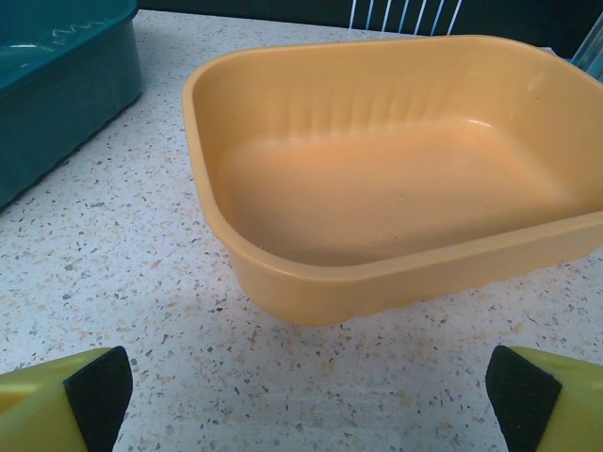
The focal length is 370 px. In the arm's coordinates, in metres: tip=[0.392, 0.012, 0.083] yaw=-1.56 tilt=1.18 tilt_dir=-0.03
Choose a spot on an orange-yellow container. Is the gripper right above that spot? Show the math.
Orange-yellow container: at (375, 176)
Going straight down, the gripper lands at: (291, 434)
Gap right in the image ≈ 0.053 m
Gap up in the image ≈ 0.154 m
Image right, in the arm's axes = (cos(yaw), sin(yaw)) = (cos(-1.56), sin(-1.56)) = (0.011, -1.000)
Image up, in the arm's axes = (-sin(yaw), cos(yaw)) = (1.000, 0.011)
Move = gap right × image right + gap up × image up = 0.053 × (0.011, -1.000) + 0.154 × (1.000, 0.011) = (0.155, -0.051) m
Target = tip + move = (0.392, 0.012) + (0.155, -0.051) = (0.547, -0.039) m
Distance to move = √(0.155² + (-0.051)²) = 0.163 m
Lined up (within 0.02 m)? 0.163 ≥ 0.02, so no
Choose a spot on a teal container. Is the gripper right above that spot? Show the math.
Teal container: at (70, 66)
Going straight down, the gripper lands at: (291, 434)
Gap right in the image ≈ -0.133 m
Gap up in the image ≈ 0.172 m
Image right, in the arm's axes = (cos(yaw), sin(yaw)) = (cos(-1.56), sin(-1.56)) = (0.011, -1.000)
Image up, in the arm's axes = (-sin(yaw), cos(yaw)) = (1.000, 0.011)
Move = gap right × image right + gap up × image up = -0.133 × (0.011, -1.000) + 0.172 × (1.000, 0.011) = (0.171, 0.135) m
Target = tip + move = (0.392, 0.012) + (0.171, 0.135) = (0.563, 0.147) m
Distance to move = √(0.171² + 0.135²) = 0.218 m
Lined up (within 0.02 m)? 0.218 ≥ 0.02, so no
